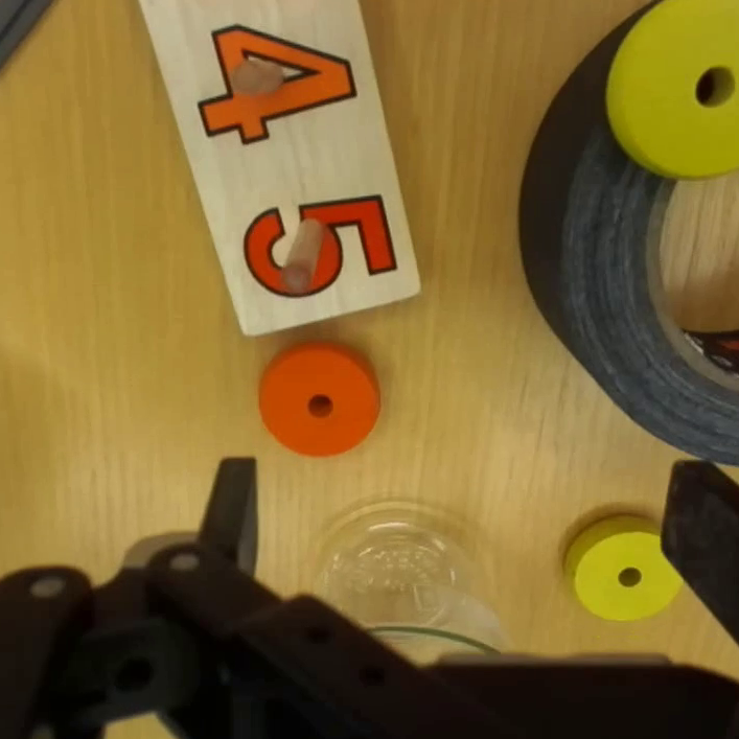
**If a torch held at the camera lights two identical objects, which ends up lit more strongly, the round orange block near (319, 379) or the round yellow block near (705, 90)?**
the round yellow block

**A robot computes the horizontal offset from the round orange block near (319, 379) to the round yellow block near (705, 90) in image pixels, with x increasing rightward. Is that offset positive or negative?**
positive

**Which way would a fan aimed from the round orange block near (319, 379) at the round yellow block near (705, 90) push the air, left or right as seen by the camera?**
right

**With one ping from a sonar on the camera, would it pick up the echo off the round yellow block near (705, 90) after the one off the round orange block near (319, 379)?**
no

